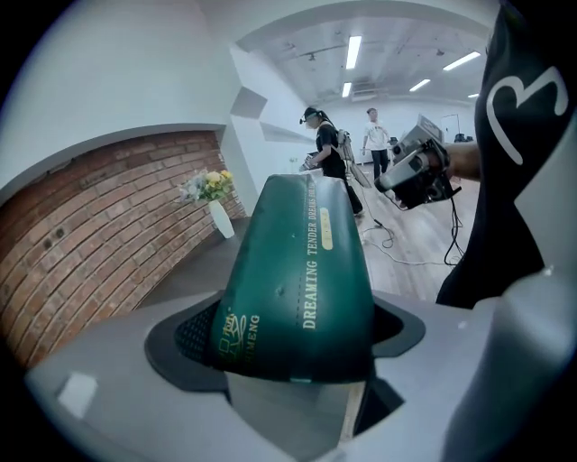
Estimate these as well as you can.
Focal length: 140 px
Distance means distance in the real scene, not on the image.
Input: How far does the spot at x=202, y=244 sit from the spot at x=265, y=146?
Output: approx 38.0 in
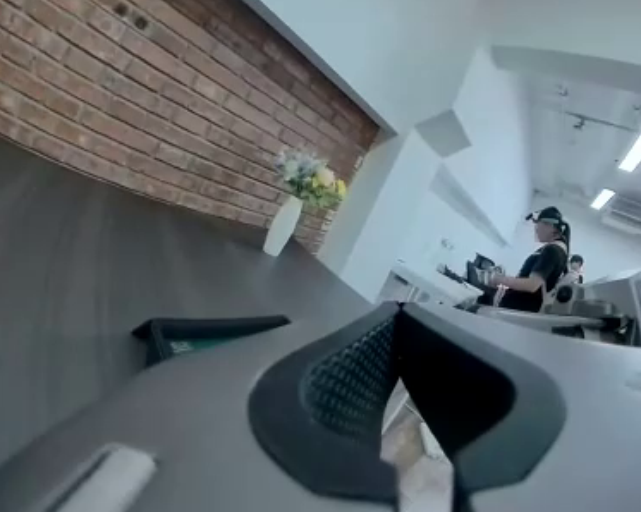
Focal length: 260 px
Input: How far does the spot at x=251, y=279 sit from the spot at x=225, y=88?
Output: approx 22.6 in
